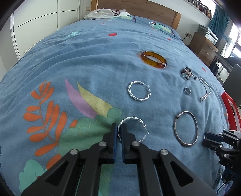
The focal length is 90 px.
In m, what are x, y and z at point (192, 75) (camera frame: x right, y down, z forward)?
(0.241, -0.086, 0.225)

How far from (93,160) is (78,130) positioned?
0.058m

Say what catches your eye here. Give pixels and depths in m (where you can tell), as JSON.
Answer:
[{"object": "twisted silver hoop earring", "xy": [135, 120]}, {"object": "blue bedspread", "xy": [90, 63], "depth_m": 0.168}]

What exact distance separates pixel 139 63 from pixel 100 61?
8.5 centimetres

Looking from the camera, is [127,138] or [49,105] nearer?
[127,138]

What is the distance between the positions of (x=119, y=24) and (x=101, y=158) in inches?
32.97

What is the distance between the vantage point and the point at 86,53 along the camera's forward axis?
0.622ft

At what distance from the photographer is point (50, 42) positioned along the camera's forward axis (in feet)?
0.864

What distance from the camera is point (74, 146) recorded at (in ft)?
0.307

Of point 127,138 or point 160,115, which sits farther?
point 160,115

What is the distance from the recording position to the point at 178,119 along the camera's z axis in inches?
5.36

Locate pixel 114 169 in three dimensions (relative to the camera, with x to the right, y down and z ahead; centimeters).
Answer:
(-0.6, 7.9, 8.6)

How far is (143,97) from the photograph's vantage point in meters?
0.145

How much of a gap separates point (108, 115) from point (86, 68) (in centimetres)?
10.3

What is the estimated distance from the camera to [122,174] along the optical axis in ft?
0.275

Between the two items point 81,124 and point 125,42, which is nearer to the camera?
point 81,124

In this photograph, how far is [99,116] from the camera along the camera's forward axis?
0.389 feet

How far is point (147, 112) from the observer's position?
13.3 centimetres
